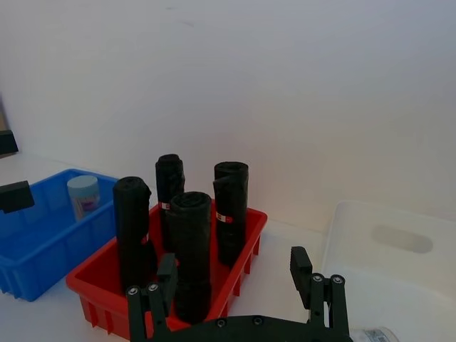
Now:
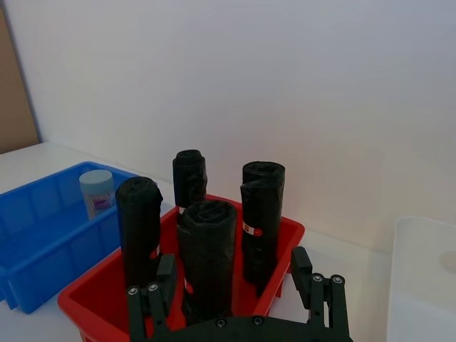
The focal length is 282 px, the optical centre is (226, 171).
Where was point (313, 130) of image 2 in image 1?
[271, 135]
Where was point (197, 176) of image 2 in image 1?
[176, 176]
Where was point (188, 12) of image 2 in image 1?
[162, 36]
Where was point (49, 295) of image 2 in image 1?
[48, 285]
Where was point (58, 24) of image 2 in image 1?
[35, 41]
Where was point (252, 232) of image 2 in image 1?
[224, 220]
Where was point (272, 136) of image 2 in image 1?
[238, 141]
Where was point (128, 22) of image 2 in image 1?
[107, 42]
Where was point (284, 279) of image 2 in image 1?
[252, 259]
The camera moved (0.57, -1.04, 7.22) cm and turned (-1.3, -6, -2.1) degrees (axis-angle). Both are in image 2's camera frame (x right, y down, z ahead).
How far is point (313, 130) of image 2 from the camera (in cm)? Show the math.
Same point in image 1: (271, 135)
Lens distortion: small
With the camera's turn undone = (271, 135) rotated by (1.3, 6, 2.1) degrees = (304, 130)
Parallax in x = 304 − 313 = -9 px, too small to triangulate
Estimated depth ≈ 41.6 cm
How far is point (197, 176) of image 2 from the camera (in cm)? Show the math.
Same point in image 1: (176, 176)
Lens distortion: small
With the camera's turn undone = (176, 176) rotated by (1.3, 6, 2.1) degrees = (206, 168)
Parallax in x = 206 − 197 = 9 px, too small to triangulate
Estimated depth ≈ 33.8 cm
